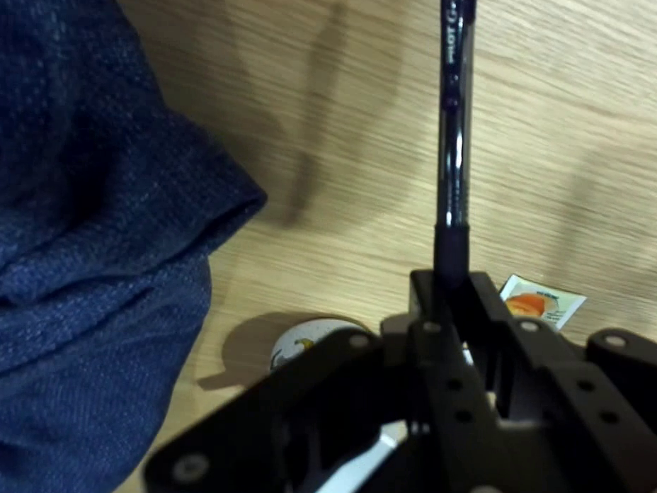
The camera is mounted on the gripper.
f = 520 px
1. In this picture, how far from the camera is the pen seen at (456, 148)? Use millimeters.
The depth is 153 mm.
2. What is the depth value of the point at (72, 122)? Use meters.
About 0.176 m from the camera.
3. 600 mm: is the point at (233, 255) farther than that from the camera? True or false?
False.
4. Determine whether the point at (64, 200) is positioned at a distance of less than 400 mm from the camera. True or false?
True.
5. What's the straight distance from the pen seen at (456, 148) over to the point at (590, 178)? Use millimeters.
Roughly 171 mm.
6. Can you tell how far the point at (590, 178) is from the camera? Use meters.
Its depth is about 0.285 m.
